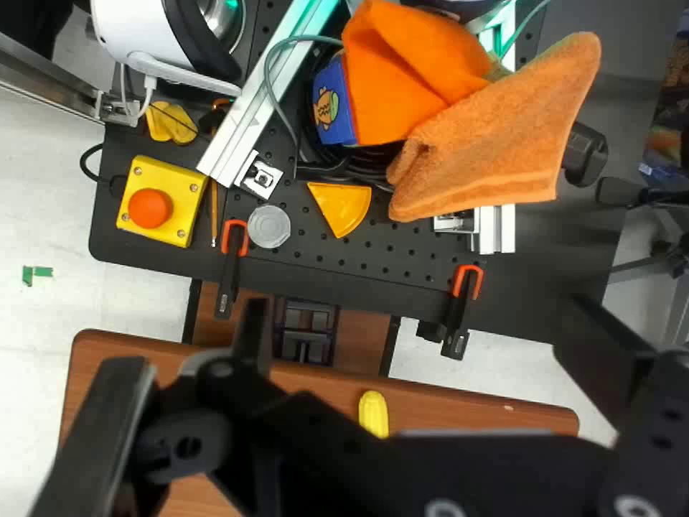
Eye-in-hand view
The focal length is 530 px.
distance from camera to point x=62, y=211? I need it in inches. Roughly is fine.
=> 52 in
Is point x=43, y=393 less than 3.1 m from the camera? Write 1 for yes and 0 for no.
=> 1
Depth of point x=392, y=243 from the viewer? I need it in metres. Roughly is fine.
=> 0.58 m
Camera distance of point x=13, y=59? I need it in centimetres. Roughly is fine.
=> 45 cm
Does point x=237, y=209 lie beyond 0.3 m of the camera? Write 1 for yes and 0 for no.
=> 1
